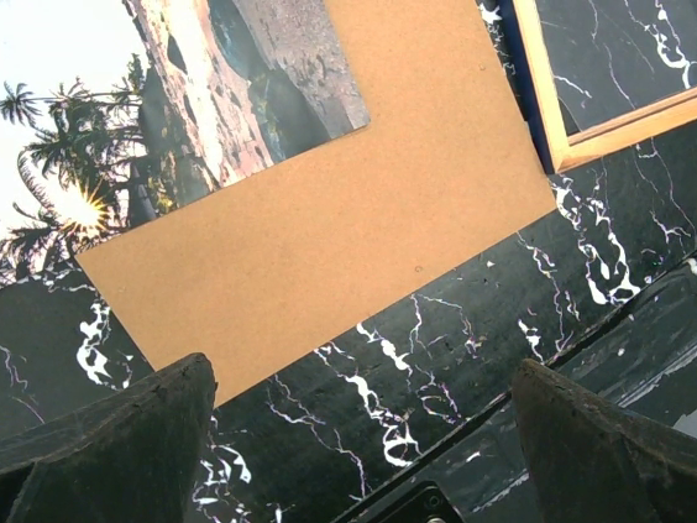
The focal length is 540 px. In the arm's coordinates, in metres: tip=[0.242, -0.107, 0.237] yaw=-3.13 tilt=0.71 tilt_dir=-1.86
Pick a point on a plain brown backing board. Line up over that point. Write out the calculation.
Plain brown backing board: at (257, 272)
Where the gripper would land: (283, 263)
Offset right in the picture ~ -0.017 m
Offset up in the picture ~ -0.006 m
Picture right, in the arm's axes = (cos(yaw), sin(yaw)) = (cos(-3.13), sin(-3.13)) = (-1.000, -0.012)
Picture up, in the arm's axes = (-sin(yaw), cos(yaw)) = (0.012, -1.000)
Move = offset right * picture right + offset up * picture up = -0.017 * (-1.000, -0.012) + (-0.006) * (0.012, -1.000) = (0.017, 0.006) m
Goal = tip + move = (0.242, -0.107) + (0.017, 0.006) = (0.259, -0.101) m
Length of the move = sqrt(0.017**2 + 0.006**2) = 0.018 m
Lined up before moving (within 0.02 m)? 0.018 < 0.02, so yes
